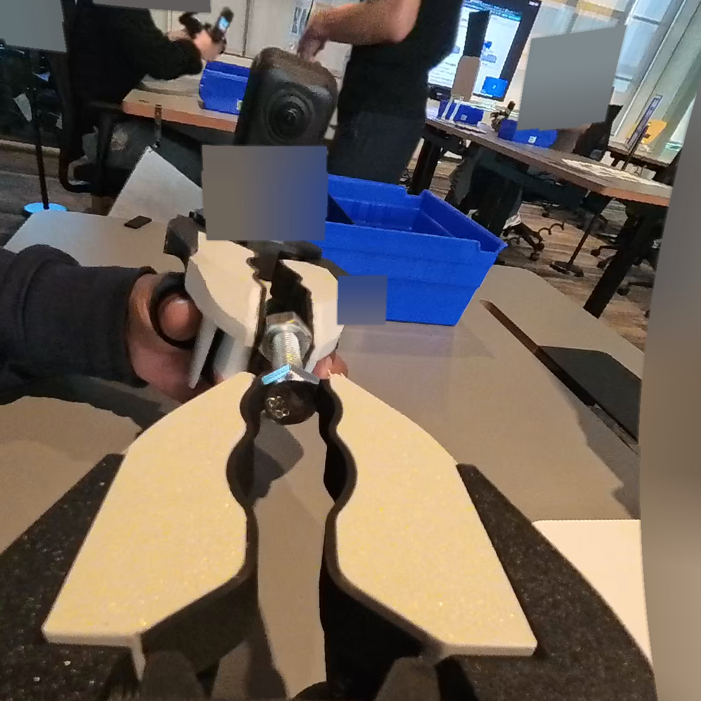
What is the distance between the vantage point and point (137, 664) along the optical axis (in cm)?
5.5

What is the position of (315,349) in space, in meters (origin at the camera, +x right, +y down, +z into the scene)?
(-0.014, 0.001, 0.168)

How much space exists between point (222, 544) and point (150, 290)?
21.8 cm

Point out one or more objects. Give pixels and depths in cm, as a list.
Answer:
- bolt (285, 398): 13.0 cm
- nut (287, 327): 16.0 cm

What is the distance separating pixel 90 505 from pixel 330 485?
5.1 cm

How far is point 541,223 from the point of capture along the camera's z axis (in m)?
5.24

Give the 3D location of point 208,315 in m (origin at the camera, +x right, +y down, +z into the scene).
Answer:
(-0.055, -0.012, 0.176)

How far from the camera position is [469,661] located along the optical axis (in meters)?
0.06

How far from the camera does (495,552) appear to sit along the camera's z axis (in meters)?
0.08

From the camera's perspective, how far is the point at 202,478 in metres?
0.08

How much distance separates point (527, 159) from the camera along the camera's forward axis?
8.479ft

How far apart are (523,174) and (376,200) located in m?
2.34

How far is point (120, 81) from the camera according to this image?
5.515 feet

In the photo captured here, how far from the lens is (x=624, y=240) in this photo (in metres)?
2.48
